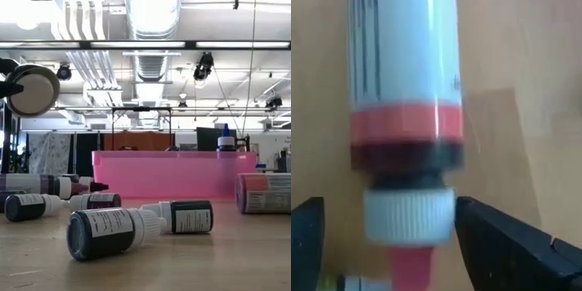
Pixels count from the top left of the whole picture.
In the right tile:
[request] How far away does the red food-coloring bottle at pixel (x=405, y=87) sit from the point where this was shot? (in millimetres) Leave out the unit.
[reply] 92
[request] Would you say the spot at (x=506, y=139) lies more than 73 millimetres from where the camera is? Return a boolean.
[reply] True
[request] Compute the depth of the spot at (x=365, y=118) in camera coordinates. (in millimetres) Leave out the unit.
[reply] 95
[request] At what distance from the camera does the spot at (x=447, y=119) appear? (in millimetres) Leave out the unit.
[reply] 97
[request] Tell me the distance from the camera to the spot at (x=319, y=109). (in millimetres) Leave out the unit.
[reply] 115
